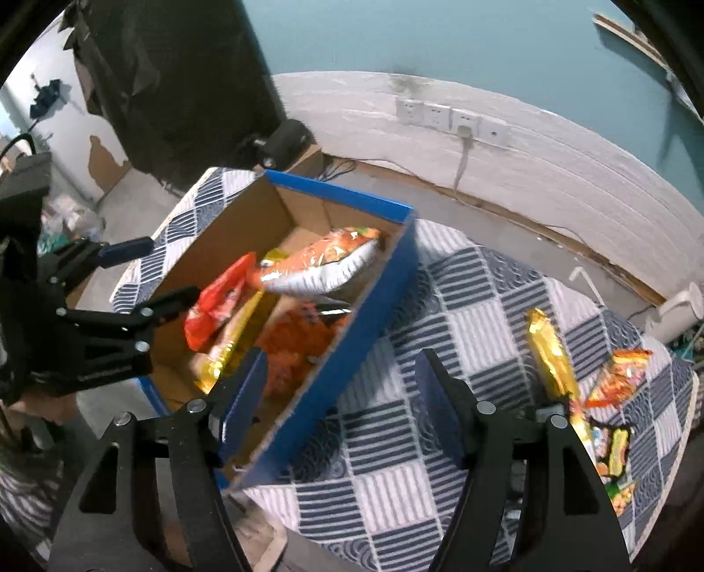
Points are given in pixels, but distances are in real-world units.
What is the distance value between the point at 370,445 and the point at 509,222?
82.6cm

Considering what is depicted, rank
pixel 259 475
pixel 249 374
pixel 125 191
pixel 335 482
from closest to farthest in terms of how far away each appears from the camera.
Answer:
pixel 249 374 < pixel 259 475 < pixel 335 482 < pixel 125 191

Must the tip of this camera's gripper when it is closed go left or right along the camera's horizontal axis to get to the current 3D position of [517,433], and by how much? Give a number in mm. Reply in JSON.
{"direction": "right", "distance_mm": 54}

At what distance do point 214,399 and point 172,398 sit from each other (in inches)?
9.20

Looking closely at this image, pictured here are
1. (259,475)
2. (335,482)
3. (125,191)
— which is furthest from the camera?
(125,191)

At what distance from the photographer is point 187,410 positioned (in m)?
0.071

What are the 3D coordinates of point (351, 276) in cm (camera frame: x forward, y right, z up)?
(27.6, 1.1, 0.9)

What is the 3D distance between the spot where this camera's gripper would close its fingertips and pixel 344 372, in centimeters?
12.6

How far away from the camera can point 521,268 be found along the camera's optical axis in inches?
11.36

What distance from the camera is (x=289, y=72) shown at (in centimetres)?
74.0

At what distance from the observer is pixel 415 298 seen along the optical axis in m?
0.312

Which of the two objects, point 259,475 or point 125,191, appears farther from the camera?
point 125,191

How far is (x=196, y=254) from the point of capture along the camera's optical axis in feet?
1.008

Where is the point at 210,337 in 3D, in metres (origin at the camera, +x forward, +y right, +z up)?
(0.312, -0.164, -0.066)

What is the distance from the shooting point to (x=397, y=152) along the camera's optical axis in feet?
2.767

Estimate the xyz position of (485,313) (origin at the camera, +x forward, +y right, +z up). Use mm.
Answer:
(287, 170, -34)

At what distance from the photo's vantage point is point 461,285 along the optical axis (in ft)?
0.990

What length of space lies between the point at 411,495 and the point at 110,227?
88.59 inches

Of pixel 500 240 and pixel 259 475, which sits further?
pixel 500 240

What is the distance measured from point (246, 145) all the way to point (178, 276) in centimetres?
81.5

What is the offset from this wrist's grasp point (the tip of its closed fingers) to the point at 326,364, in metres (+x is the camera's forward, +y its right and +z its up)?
(0.063, -0.012, -0.021)

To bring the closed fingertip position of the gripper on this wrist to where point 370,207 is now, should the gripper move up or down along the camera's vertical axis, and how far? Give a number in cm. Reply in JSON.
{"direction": "up", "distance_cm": 11.9}

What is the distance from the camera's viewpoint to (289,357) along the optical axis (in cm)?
24.9

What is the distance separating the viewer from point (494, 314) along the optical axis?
284mm

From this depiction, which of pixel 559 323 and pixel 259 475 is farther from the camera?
pixel 559 323

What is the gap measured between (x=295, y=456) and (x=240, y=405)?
0.748ft

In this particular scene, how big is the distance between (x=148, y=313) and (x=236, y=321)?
0.196 m
